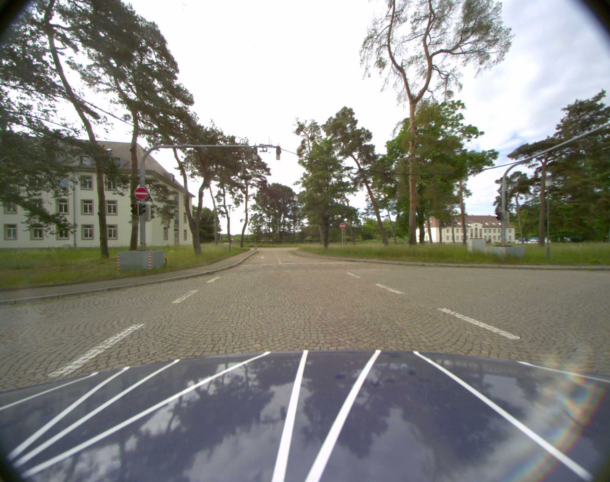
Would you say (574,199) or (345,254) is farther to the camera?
(574,199)

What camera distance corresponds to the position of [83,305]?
6042 mm

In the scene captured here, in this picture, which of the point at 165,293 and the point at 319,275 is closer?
the point at 165,293

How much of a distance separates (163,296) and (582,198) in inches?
1378

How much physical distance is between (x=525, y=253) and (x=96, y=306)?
24259 mm

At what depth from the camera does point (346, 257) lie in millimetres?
20218

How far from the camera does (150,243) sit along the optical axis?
3160cm

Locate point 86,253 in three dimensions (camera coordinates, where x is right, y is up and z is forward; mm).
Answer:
(-22094, -992, 21526)

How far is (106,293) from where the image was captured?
288 inches

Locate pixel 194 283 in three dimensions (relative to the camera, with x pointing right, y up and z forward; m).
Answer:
(-4.77, -1.69, 9.17)

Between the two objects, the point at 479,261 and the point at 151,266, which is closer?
the point at 151,266

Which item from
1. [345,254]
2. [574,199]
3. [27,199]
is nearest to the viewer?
[27,199]

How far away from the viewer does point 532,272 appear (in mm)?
11784

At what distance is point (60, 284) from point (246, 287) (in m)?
6.84

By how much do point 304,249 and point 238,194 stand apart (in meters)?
22.3

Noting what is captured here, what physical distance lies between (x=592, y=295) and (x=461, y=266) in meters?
7.90

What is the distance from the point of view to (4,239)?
94.3ft

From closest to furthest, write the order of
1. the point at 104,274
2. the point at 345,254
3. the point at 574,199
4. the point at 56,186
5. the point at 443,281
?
1. the point at 443,281
2. the point at 104,274
3. the point at 56,186
4. the point at 345,254
5. the point at 574,199

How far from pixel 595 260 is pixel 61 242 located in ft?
179

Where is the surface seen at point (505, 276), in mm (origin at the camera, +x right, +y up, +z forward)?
(9536, -1579, 10253)

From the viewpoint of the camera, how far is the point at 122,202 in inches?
1219

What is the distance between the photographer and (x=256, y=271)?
1251cm

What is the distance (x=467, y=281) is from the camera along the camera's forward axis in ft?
29.6
